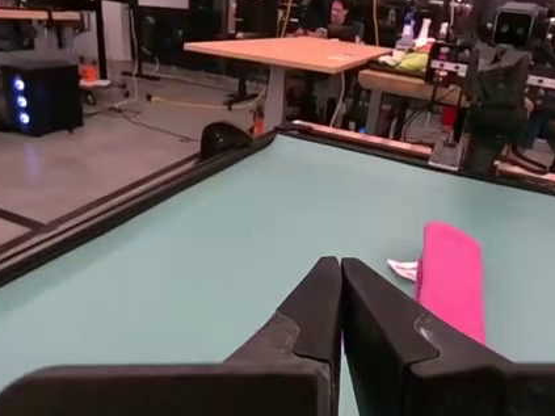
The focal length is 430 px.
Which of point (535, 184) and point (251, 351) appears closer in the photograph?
point (251, 351)

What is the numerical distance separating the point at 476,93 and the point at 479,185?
7.02 inches

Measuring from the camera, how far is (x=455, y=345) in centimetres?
6.2

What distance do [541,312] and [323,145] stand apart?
0.490 metres

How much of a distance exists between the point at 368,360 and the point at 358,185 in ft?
1.905

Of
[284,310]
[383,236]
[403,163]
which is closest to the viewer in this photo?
[284,310]

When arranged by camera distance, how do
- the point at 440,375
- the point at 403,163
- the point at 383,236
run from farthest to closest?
the point at 403,163, the point at 383,236, the point at 440,375

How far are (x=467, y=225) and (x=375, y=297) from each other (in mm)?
533

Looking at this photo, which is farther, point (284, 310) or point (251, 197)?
point (251, 197)

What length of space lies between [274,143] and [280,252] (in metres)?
0.361

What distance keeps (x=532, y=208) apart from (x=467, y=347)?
0.670m

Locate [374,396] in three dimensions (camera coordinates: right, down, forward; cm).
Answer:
(1.7, 3.4, 7.5)

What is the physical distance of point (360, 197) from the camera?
0.606 m

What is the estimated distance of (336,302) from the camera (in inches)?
3.09

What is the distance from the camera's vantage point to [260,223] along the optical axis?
20.50 inches

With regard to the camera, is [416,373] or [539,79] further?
[539,79]

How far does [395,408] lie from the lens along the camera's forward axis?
6.4cm

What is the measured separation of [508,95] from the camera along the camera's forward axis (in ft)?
1.817

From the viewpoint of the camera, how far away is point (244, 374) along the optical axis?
0.036 m

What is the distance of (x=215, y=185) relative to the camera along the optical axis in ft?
1.993

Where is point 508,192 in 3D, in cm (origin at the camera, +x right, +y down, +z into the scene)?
(38.2, -2.6, 67.9)

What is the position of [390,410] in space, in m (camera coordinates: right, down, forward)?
(0.018, 0.032, 0.066)

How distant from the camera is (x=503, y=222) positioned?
57.5cm
